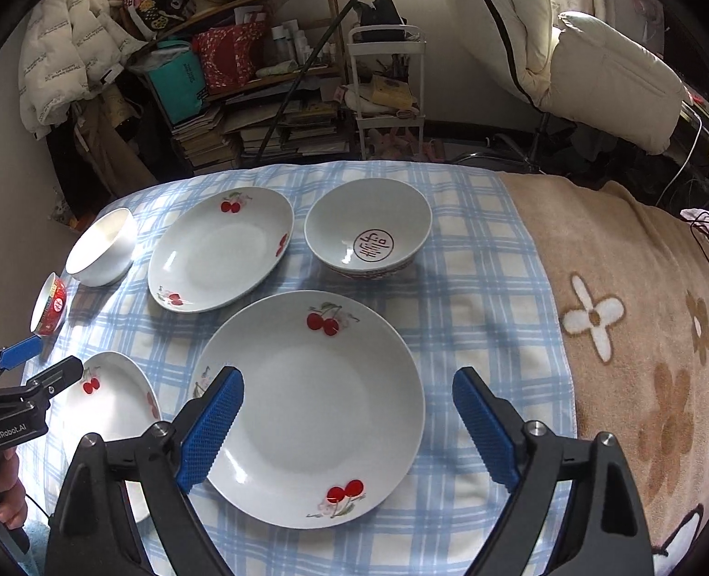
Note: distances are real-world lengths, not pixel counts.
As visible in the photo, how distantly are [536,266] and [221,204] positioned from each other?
0.389 meters

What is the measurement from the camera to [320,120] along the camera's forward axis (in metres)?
0.881

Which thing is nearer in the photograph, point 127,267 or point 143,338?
point 143,338

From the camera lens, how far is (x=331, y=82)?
783mm

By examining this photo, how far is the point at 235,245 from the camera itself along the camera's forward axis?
31.7 cm

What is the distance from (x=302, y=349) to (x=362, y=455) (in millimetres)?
103

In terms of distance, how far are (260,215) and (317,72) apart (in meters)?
0.715

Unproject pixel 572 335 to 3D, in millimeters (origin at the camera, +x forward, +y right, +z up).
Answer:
(208, 206, -44)

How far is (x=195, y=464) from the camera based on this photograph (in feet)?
0.201

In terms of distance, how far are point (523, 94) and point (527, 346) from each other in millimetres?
576

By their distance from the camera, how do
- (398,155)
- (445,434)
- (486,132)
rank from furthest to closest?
(486,132)
(398,155)
(445,434)

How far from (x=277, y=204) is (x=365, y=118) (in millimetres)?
562

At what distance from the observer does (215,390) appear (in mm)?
87

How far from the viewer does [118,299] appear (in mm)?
288

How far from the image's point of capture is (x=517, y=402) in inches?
7.44

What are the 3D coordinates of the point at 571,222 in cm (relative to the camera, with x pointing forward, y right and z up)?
(28.9, 28.7, 8.8)

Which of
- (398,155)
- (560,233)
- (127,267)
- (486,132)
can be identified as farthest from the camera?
(486,132)

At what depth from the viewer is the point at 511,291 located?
0.781 feet

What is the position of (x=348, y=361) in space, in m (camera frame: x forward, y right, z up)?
(0.229, -0.005, -0.061)

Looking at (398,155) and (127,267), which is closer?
(127,267)

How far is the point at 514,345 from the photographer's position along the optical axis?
21.1 centimetres

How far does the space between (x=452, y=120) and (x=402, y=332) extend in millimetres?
1227

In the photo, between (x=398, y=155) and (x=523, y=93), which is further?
(x=398, y=155)
